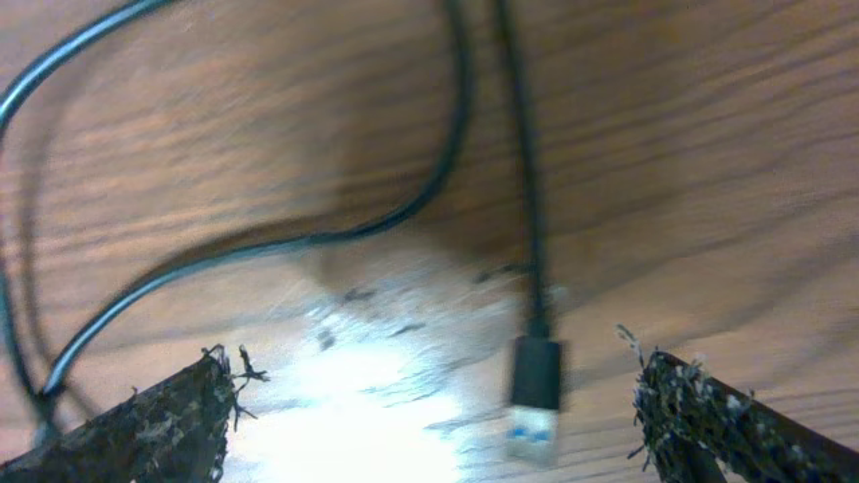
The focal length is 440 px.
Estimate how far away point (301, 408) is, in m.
0.145
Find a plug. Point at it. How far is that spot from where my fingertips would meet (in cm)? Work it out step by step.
Where the fingertips would meet: pixel (424, 399), depth: about 9.5 cm
Plug: pixel (534, 391), depth: about 13.3 cm
Ahead = object depth - fingertip depth = 13.3 - 9.5 = 3.8 cm
Right of the fingertips: about 3.4 cm
Down from the fingertips: about 1.2 cm
Total distance = sqrt(ahead^2 + right^2 + down^2) = sqrt(3.8^2 + 3.4^2 + 1.2^2) = 5.2 cm
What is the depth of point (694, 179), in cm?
13.0
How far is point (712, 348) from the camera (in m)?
0.134
